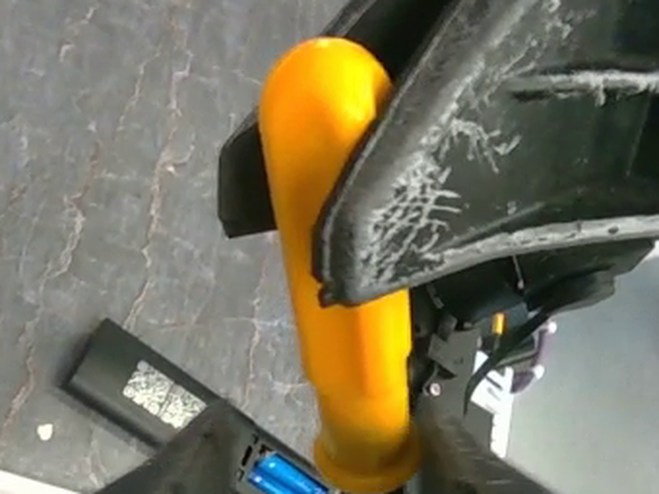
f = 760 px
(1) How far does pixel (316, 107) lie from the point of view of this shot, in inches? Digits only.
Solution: 3.7
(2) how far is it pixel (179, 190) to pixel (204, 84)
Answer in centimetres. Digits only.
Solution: 7.7
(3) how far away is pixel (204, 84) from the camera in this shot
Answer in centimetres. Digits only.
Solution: 45.2
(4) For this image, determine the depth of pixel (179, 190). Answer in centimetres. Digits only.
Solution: 41.1
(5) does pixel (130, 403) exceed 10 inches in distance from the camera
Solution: yes
